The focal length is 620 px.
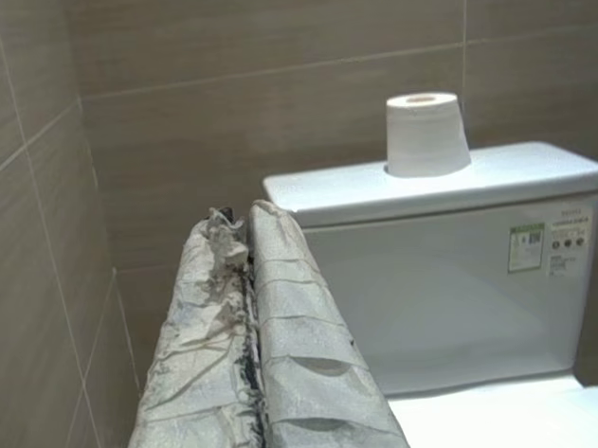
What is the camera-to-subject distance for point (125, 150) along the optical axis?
3.732ft

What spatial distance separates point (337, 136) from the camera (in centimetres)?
116.2

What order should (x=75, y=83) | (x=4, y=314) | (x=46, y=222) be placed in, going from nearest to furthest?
(x=4, y=314)
(x=46, y=222)
(x=75, y=83)

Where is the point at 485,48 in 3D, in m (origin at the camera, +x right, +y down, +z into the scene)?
(0.305, -0.293, 1.131)

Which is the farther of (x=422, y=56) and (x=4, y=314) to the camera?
(x=422, y=56)

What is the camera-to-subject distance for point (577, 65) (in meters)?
1.147

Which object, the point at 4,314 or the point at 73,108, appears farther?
the point at 73,108

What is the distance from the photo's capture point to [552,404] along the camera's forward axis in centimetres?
96.2

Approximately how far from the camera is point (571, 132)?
1175 mm

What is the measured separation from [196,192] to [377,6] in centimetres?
44.9

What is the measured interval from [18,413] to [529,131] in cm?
97.3

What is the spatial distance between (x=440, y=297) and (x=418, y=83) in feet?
1.386

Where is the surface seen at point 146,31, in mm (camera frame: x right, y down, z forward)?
(-267, -338, 1076)

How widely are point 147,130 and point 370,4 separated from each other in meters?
0.439

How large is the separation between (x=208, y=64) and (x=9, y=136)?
51.0cm

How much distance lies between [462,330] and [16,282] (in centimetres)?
61.0

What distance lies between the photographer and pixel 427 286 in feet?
2.919

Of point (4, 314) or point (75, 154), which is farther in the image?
point (75, 154)

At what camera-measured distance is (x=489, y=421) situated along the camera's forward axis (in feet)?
2.984

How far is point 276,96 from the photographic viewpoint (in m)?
1.133

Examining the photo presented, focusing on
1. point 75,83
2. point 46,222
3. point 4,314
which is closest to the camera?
point 4,314

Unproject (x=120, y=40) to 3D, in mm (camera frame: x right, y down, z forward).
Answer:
(-313, -326, 1074)

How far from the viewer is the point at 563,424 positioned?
3.012 ft
